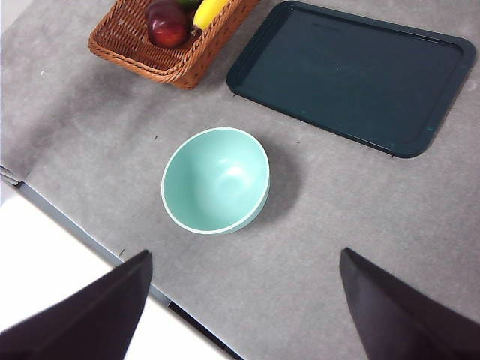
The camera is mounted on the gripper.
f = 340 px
Operator: Is the dark tray at (352, 75) less than 0.2 meters from the gripper's fingertips?
Robot: No.
Operator: Is the teal bowl at (216, 181) less than 0.66 meters from the gripper's fingertips?
Robot: Yes.
